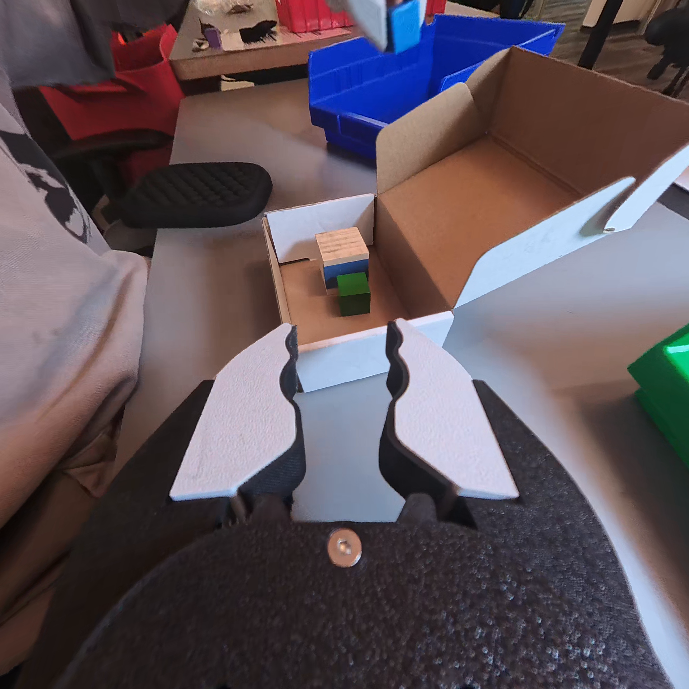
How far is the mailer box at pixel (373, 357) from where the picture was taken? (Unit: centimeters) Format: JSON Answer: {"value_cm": 19.4}
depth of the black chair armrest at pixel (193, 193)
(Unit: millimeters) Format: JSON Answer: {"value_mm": 350}
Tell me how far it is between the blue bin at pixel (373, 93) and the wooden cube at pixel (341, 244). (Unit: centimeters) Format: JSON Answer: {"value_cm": 39.9}
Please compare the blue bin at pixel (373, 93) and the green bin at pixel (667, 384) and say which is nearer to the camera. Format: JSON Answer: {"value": "green bin"}
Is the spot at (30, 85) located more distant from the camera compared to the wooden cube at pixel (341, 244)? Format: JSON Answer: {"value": true}
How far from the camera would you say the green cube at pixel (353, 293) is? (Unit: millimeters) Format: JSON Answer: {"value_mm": 232}
